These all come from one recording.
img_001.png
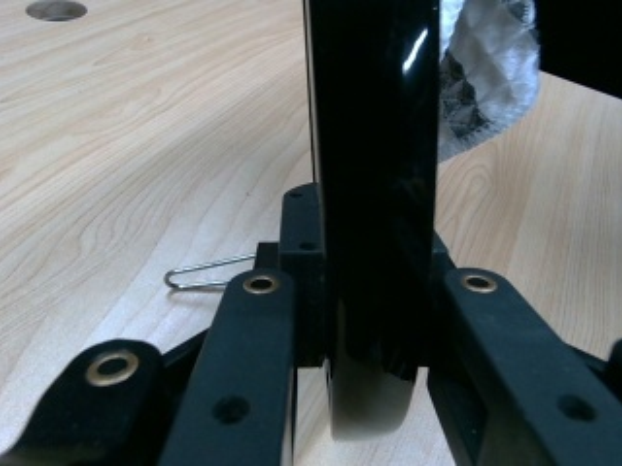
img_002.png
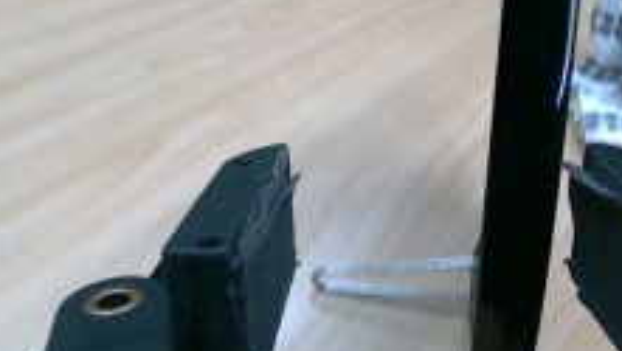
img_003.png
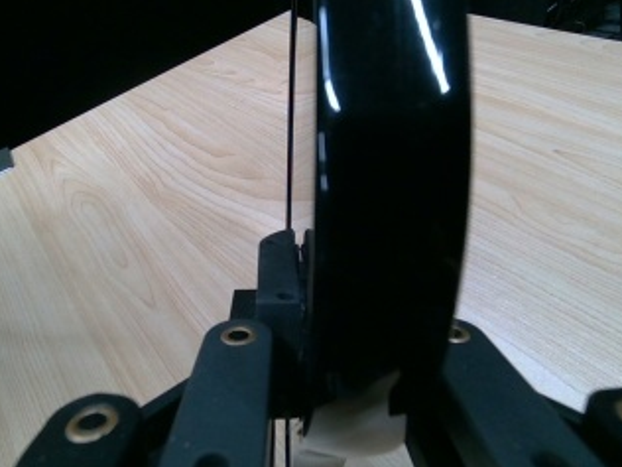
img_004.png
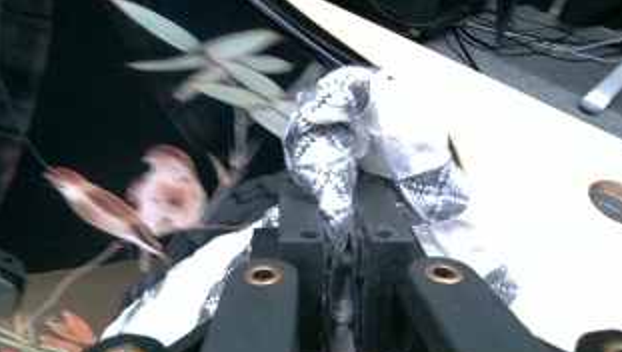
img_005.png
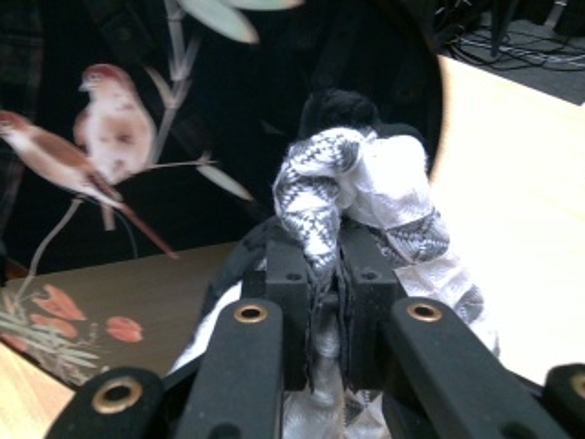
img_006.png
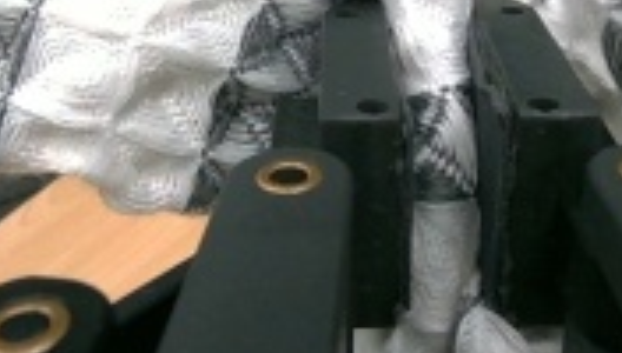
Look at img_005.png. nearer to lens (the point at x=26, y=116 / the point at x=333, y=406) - The point at x=333, y=406
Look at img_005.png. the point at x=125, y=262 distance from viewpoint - 13.9 centimeters
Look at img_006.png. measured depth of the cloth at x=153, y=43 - 10.6 centimeters
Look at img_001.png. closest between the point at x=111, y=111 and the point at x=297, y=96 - The point at x=111, y=111
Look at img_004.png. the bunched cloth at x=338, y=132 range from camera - 8.8 centimeters
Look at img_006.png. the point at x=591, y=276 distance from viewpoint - 7.9 centimeters
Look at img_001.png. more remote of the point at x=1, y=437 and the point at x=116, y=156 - The point at x=116, y=156
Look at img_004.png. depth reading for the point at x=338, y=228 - 8.5 centimeters
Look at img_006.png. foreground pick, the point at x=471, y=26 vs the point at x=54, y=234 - The point at x=471, y=26
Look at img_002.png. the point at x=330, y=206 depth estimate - 30.9 centimeters
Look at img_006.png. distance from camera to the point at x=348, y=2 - 11.0 centimeters
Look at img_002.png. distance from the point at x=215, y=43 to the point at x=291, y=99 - 7.7 centimeters
